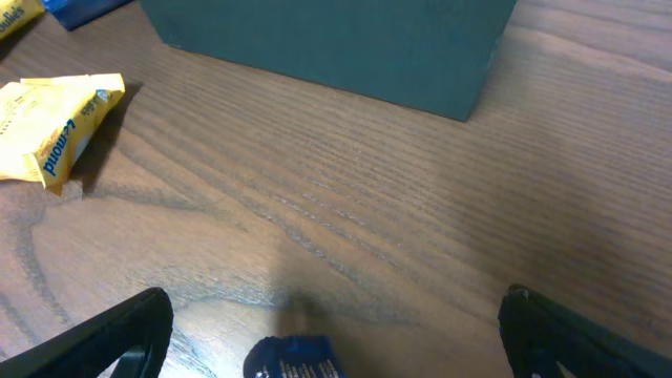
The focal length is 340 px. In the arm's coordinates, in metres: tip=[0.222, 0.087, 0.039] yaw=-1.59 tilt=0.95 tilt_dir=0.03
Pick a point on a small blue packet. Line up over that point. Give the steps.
Small blue packet: at (295, 356)
Spot straight below the gripper: (341, 334)
Offset right in the image ≈ -0.016 m
Offset up in the image ≈ -0.009 m
Image right, in the arm's axes = (cos(yaw), sin(yaw)) = (cos(-1.59), sin(-1.59)) = (-0.019, -1.000)
Image up, in the arm's axes = (-sin(yaw), cos(yaw)) = (1.000, -0.019)
Move = offset right · image right + offset up · image up = -0.016 · (-0.019, -1.000) + (-0.009) · (1.000, -0.019) = (-0.009, 0.016) m
Target = tip + move = (0.222, 0.087) + (-0.009, 0.016) = (0.213, 0.103) m
Distance to move = √((-0.009)² + 0.016²) = 0.018 m
Lined up already (within 0.02 m)? 0.018 < 0.02, so yes
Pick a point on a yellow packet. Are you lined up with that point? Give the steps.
Yellow packet: at (55, 109)
Spot straight below the gripper: (341, 334)
Offset right in the image ≈ -0.147 m
Offset up in the image ≈ 0.104 m
Image right, in the arm's axes = (cos(yaw), sin(yaw)) = (cos(-1.59), sin(-1.59)) = (-0.019, -1.000)
Image up, in the arm's axes = (-sin(yaw), cos(yaw)) = (1.000, -0.019)
Move = offset right · image right + offset up · image up = -0.147 · (-0.019, -1.000) + 0.104 · (1.000, -0.019) = (0.107, 0.145) m
Target = tip + move = (0.222, 0.087) + (0.107, 0.145) = (0.329, 0.232) m
Distance to move = √(0.107² + 0.145²) = 0.180 m
Lined up (within 0.02 m)? 0.180 ≥ 0.02, so no
